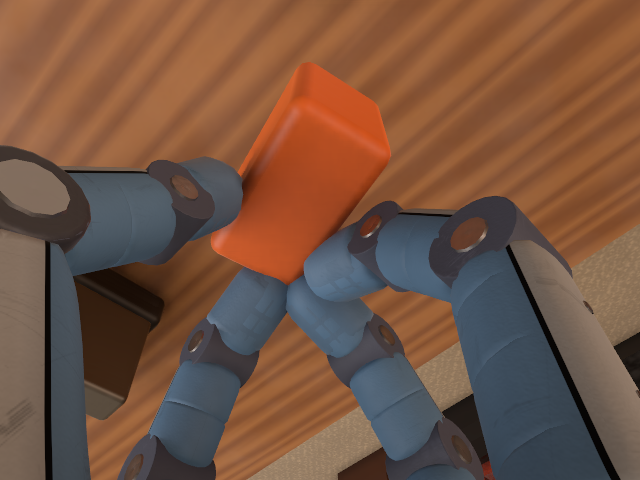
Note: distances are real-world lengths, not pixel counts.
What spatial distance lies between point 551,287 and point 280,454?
1.249 feet

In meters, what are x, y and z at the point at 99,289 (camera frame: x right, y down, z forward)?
(-0.120, 0.027, 0.258)

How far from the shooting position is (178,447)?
0.114 m

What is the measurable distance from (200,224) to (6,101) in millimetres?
180

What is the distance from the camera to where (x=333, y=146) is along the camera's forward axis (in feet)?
0.360

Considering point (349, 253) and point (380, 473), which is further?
point (380, 473)

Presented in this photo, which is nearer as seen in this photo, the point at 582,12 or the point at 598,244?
the point at 582,12

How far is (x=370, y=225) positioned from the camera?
11.2 centimetres

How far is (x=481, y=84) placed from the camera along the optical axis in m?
0.226

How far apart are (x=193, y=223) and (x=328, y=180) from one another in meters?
0.035

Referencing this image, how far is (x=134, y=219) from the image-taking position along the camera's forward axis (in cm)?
8.2

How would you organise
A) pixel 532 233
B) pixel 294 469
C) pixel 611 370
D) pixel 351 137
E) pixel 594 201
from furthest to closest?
pixel 294 469 → pixel 594 201 → pixel 351 137 → pixel 532 233 → pixel 611 370

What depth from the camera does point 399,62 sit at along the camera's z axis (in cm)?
21.8

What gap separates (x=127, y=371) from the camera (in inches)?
9.37

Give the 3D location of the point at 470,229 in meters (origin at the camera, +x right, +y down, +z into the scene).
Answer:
(0.026, -0.002, 0.081)

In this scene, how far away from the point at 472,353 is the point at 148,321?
0.238 metres

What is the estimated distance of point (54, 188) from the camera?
6.9 cm

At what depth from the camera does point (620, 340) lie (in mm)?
1434

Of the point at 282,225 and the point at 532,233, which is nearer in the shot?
the point at 532,233

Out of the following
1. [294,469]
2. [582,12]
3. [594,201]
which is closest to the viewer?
[582,12]

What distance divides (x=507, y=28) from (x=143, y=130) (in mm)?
175

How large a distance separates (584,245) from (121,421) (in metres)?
0.345

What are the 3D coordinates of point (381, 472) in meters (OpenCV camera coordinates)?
(0.211, 0.799, 1.629)
